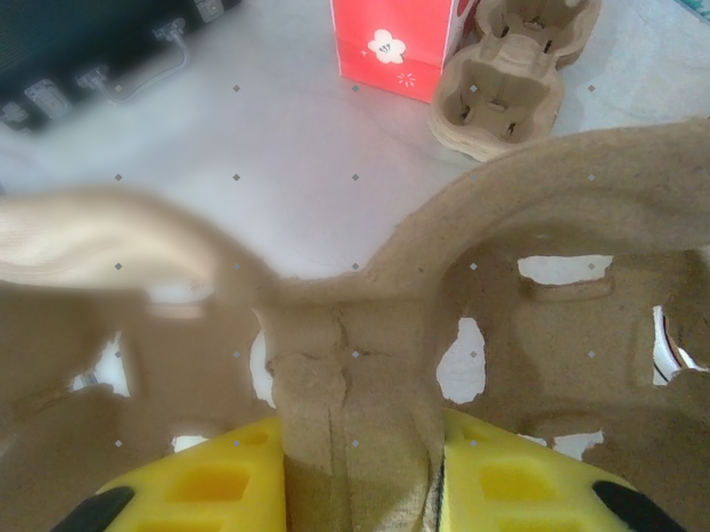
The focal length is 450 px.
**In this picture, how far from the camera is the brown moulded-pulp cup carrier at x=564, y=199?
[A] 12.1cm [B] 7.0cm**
[B]

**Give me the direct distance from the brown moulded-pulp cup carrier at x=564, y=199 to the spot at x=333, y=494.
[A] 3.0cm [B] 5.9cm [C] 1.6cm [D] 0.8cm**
[B]

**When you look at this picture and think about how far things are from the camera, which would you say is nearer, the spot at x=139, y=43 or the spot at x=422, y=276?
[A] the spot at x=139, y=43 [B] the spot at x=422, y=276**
[B]

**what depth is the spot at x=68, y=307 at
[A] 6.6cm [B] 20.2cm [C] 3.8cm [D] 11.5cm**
[D]

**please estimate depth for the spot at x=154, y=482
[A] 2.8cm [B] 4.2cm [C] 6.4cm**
[C]

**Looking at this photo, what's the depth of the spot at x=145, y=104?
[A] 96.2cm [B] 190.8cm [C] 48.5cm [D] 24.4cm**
[C]

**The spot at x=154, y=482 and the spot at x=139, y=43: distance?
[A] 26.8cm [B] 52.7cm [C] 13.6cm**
[B]

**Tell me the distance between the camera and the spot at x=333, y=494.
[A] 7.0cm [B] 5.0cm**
[A]

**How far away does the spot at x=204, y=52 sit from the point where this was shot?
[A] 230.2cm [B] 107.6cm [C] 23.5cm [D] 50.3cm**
[D]

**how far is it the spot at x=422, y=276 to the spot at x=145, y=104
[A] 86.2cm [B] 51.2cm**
[B]

